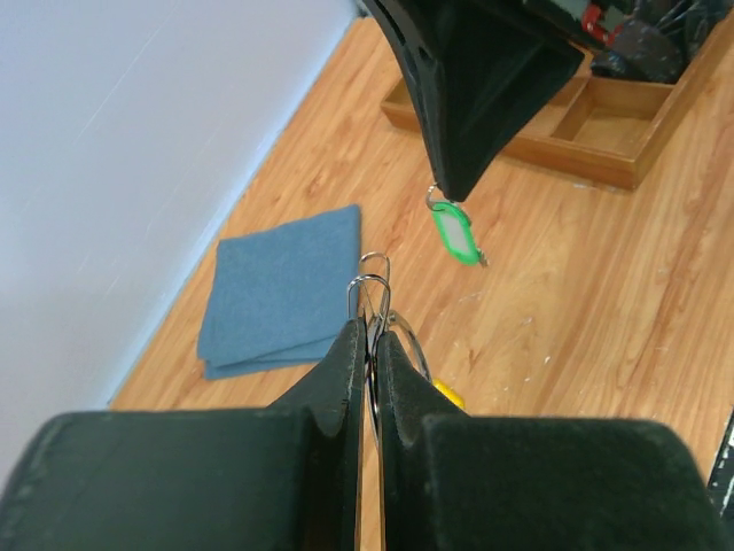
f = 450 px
**Question:** Tell me the distance from the viewpoint to the spot at pixel x=520, y=95. (in cm) Round it. Tell me briefly.
**Answer:** Somewhere near 19cm.

**Question:** Which is further off, the spot at pixel x=565, y=277 or the spot at pixel x=153, y=404? Answer in a sentence.
**Answer:** That would be the spot at pixel x=153, y=404.

**Question:** Between the spot at pixel x=552, y=375 and the spot at pixel x=492, y=242, which is at greater depth? Answer in a sentence.
**Answer:** The spot at pixel x=492, y=242 sits farther back.

**Question:** Estimate, in the real 3D scene, the distance from the spot at pixel x=520, y=95 to the spot at pixel x=565, y=277. (in cm) Round it. Tell me briefly.
**Answer:** Straight line: 29cm.

**Question:** What's the straight distance from the spot at pixel x=536, y=316 over to the spot at pixel x=153, y=404? (in cm) Round it. Answer in a sentence.
**Answer:** They're about 55cm apart.

